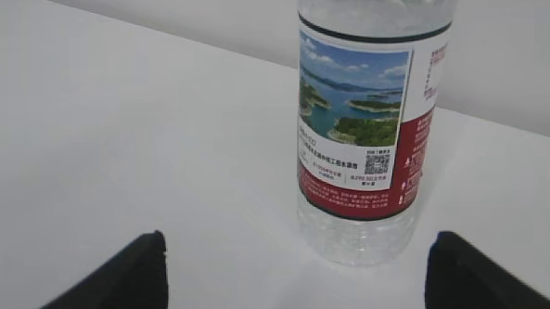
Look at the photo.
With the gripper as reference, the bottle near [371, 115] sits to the right.
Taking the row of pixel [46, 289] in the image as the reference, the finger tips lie above it.
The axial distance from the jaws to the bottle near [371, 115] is 71 millimetres.
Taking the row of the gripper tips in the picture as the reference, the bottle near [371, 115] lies above it.
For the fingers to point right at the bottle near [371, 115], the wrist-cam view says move up.
